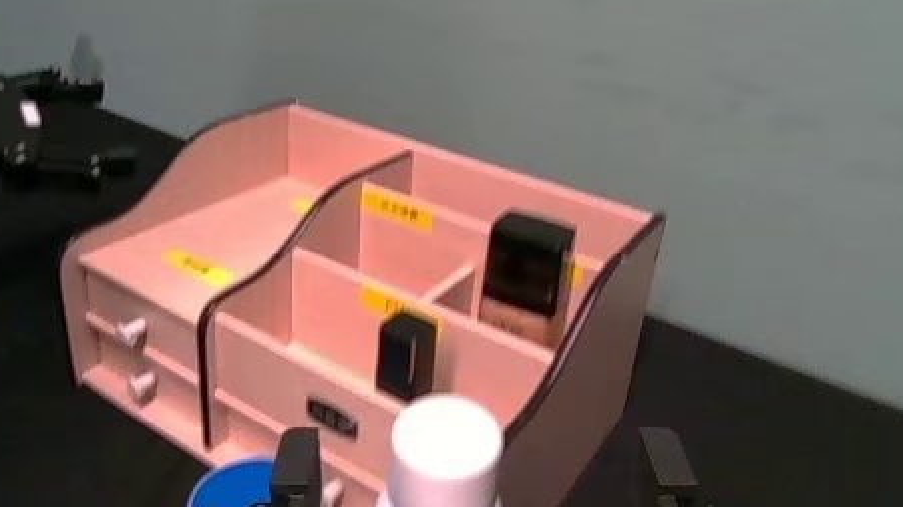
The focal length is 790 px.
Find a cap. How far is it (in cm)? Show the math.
Position in the image: (444, 438)
Endpoints: (391, 455), (496, 467)
Span in pixels = √((496 − 391)² + (467 − 455)²) = 106 px
Physical span ≈ 3.2 cm
Depth = focal length × physical span / span in pixels = 790 × 3.2 / 106 = 23.8 cm
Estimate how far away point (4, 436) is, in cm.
41.9
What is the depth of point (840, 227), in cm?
51.7
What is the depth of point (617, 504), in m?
0.412
